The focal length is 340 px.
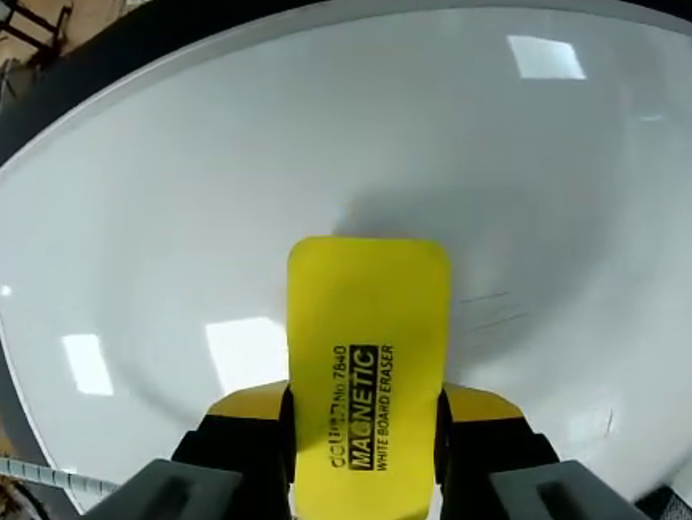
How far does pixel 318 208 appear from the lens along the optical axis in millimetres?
136

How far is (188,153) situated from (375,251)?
0.108m

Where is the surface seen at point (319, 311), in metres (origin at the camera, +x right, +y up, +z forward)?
(-0.007, -0.014, 0.091)

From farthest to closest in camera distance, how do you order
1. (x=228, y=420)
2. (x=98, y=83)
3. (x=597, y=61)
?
(x=98, y=83) → (x=597, y=61) → (x=228, y=420)

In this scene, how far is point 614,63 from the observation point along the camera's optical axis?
0.371ft

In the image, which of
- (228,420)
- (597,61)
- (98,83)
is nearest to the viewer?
(228,420)

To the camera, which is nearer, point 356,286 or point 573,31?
point 356,286

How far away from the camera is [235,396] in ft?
0.293

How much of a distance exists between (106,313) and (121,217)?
0.055 metres

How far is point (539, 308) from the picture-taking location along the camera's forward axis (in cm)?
12.9

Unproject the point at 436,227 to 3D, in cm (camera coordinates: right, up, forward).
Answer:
(3.6, 1.3, 13.2)

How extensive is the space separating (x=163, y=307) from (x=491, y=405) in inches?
5.81

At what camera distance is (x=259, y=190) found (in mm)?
139

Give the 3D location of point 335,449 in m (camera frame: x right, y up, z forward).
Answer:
(-0.004, -0.056, 0.089)

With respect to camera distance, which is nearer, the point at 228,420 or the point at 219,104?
the point at 228,420

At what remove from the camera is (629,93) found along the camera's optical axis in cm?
11.4

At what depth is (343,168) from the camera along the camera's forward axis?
13.4 centimetres

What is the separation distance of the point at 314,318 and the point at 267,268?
0.057 meters

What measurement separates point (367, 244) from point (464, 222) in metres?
0.059

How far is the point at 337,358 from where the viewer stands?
90mm

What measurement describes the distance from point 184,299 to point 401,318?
0.108 metres

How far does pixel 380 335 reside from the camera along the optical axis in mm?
90

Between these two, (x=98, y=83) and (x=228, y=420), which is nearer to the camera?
(x=228, y=420)
